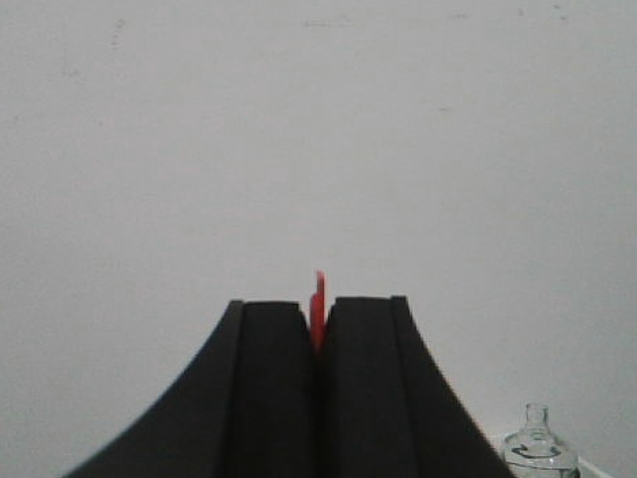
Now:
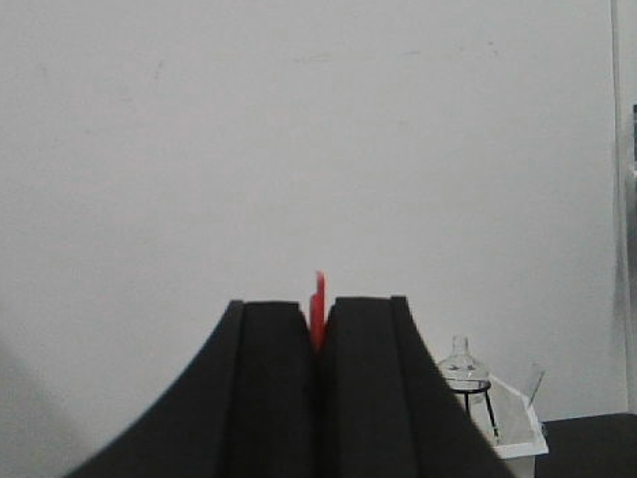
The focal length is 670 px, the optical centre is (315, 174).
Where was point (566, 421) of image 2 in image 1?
out of view
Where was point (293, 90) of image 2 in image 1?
[300, 65]
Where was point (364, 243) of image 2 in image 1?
[394, 271]
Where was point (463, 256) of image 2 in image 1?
[522, 288]
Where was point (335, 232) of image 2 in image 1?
[356, 257]
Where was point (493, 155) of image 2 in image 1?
[560, 155]
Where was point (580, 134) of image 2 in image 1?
out of view
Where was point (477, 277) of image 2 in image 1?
[540, 314]
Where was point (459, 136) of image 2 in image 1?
[517, 129]
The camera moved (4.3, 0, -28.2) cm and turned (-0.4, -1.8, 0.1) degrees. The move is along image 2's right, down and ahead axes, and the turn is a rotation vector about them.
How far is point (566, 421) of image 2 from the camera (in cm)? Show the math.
In image 1: out of view, so can't triangulate
Estimated depth ≈ 117.3 cm
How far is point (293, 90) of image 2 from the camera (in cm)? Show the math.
In image 1: (300, 65)
Lens distortion: small
Corrected for the turn = (300, 65) rotated by (0.4, 1.8, -0.1) degrees = (321, 60)
Disparity in y = 60 − 90 = -30 px
Pixels from centre = 60 − 174 = -114 px
Depth = (focal length × move down − pixels from centre × move ahead) ÷ disparity = (670 × 0 − (-114) × (-28.2)) ÷ (-30) = (0 − 3214.8) ÷ (-30) = -3214.8 ÷ (-30) = 107.2 cm
